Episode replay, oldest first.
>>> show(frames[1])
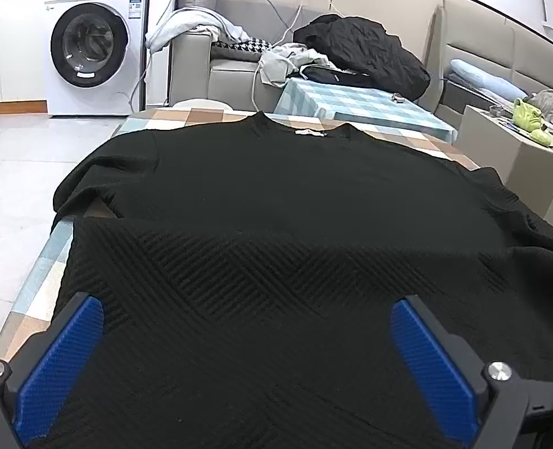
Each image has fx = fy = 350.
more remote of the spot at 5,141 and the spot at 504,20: spot at 504,20
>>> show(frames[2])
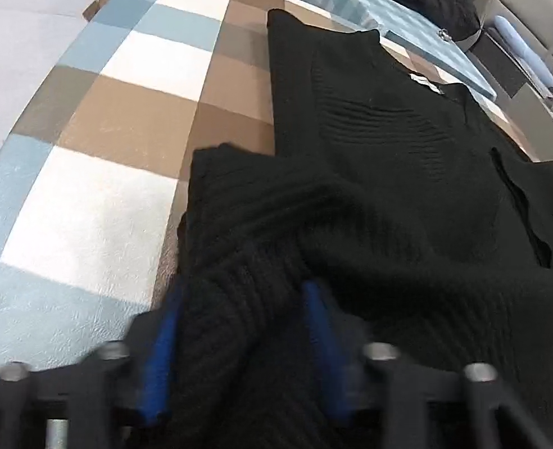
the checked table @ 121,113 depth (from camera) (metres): 0.2
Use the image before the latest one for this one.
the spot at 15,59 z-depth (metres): 1.7
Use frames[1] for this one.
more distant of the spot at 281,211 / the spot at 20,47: spot at 20,47
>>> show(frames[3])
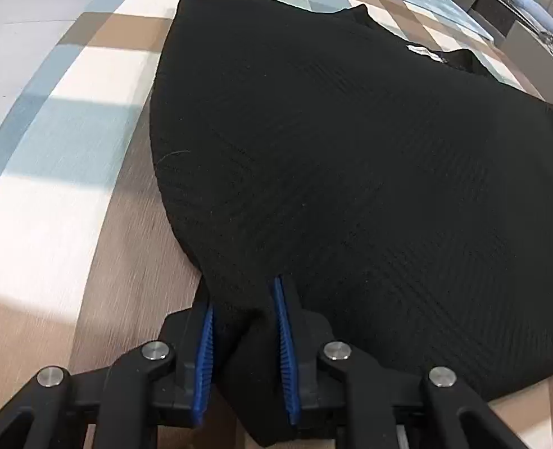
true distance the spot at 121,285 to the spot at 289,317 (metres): 0.1
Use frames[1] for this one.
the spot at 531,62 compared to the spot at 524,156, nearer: spot at 524,156
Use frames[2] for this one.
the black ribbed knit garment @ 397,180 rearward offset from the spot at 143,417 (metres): 0.2
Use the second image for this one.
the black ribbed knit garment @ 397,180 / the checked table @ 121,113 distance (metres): 0.2
